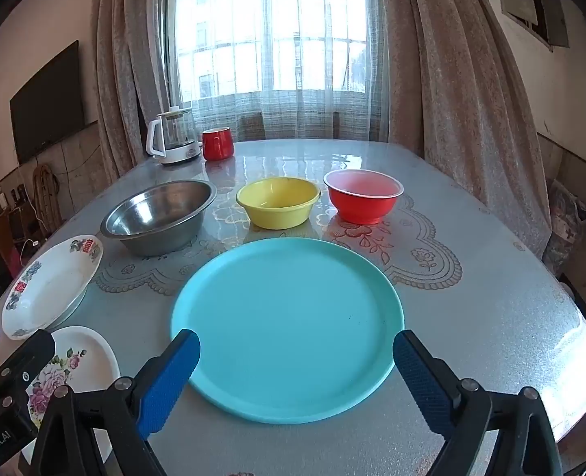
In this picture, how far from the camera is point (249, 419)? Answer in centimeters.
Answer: Point (249, 419) sits about 13 cm away.
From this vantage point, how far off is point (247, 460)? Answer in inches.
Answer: Around 4 in.
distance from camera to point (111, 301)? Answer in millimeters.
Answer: The camera is 225 mm from point (111, 301).
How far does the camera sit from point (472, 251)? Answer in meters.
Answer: Estimated at 0.29 m.
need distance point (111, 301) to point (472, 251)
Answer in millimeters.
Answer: Roughly 468 mm in a straight line.
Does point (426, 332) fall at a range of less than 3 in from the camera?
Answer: No
